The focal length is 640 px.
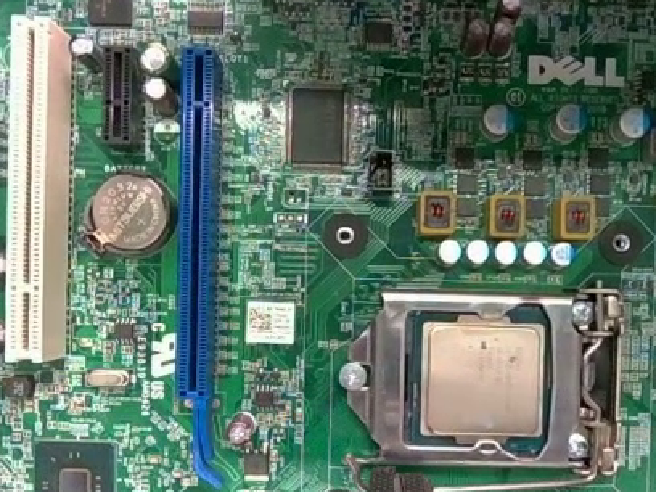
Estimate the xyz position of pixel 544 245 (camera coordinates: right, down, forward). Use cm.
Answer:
(5.7, 0.0, 16.4)

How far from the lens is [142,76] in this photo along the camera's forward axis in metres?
0.175

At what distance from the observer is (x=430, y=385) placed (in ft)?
0.539

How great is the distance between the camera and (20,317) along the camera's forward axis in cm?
16.2

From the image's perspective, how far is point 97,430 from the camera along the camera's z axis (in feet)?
0.568

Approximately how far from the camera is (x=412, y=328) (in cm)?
16.8

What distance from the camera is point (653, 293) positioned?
6.60 inches

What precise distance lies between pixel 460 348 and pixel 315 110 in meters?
0.074

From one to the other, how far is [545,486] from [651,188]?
0.086 metres

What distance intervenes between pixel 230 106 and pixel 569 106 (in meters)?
0.090

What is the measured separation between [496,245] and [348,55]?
2.55 inches

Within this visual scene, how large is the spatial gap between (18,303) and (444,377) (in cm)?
10.9

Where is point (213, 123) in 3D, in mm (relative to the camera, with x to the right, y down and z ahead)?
(-29, -31, 167)

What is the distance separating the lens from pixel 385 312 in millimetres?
169

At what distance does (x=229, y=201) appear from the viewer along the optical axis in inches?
6.92

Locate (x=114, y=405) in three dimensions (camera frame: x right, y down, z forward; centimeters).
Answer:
(-5.8, 4.4, 17.3)

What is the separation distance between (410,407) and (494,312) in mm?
34

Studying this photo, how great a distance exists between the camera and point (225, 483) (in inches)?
6.71
